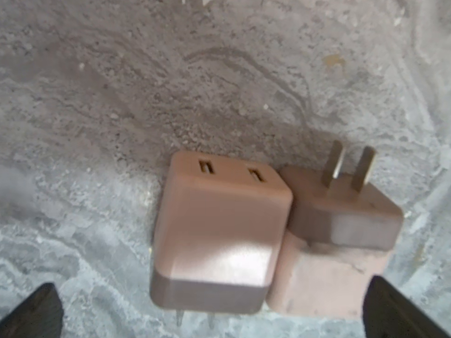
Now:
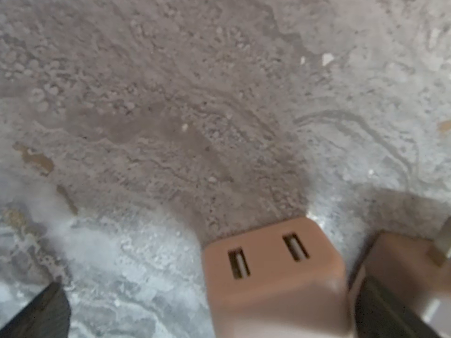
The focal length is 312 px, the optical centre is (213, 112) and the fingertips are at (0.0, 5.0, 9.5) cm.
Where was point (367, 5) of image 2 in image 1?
out of view
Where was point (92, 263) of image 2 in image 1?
[10, 200]
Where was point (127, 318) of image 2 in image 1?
[50, 255]
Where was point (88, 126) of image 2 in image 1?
out of view
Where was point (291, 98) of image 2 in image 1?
[178, 36]
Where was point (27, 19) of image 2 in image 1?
out of view
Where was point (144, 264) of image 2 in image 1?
[60, 201]
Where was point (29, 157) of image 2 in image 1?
out of view
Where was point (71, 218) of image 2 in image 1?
out of view
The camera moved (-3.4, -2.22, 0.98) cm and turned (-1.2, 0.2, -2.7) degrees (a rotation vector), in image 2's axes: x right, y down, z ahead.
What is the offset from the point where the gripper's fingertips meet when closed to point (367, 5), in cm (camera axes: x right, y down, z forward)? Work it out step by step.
Same point in image 1: out of view, so can't triangulate
Depth ≈ 8.7 cm
Right of the camera ≈ 4.3 cm
Down from the camera ≈ -2.8 cm
Offset = (right, down, depth) - fingertips = (4.3, -2.8, 8.7) - (0.0, 5.0, 9.5) = (4.3, -7.8, -0.8) cm
Would closing now pinch that exact spot? no
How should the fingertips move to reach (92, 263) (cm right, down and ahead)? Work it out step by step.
Same point in image 1: (10, 200)
Lens distortion: small
With the camera's turn undone = (10, 200) rotated by (1.2, -0.2, 2.7) degrees = (6, 184)
Shift in x = 6 - 92 = -86 px
Pixels from centre = 6 - 213 = -207 px
Depth = (focal length × move right - pixels from centre × move ahead) / shift = (312 × (-3.4) - (-207) × 0.98) / (-86) = (-1060.8 - (-202.86)) / (-86) = -857.94 / (-86) = 10.0 cm
Right of the camera ≈ -3.8 cm
Down from the camera ≈ 4.5 cm
Offset = (right, down, depth) - fingertips = (-3.8, 4.5, 10.0) - (0.0, 5.0, 9.5) = (-3.8, -0.5, 0.5) cm
Would closing now pinch that exact spot? maybe
